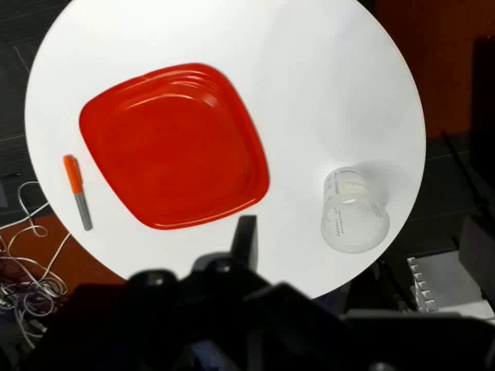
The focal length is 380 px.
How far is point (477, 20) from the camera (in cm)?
121.5
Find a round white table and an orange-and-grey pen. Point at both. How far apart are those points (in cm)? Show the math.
Round white table: pixel (314, 92), depth ~ 54.4 cm
Orange-and-grey pen: pixel (78, 191), depth ~ 62.0 cm
Offset across the image ~ 40.7 cm
Depth offset = 62.0 - 54.4 = 7.6 cm
Distance = sqrt(offset across the image**2 + depth offset**2) = sqrt(40.7**2 + 7.6**2) = 41.4 cm
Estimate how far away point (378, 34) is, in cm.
50.3
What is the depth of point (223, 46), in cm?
51.0
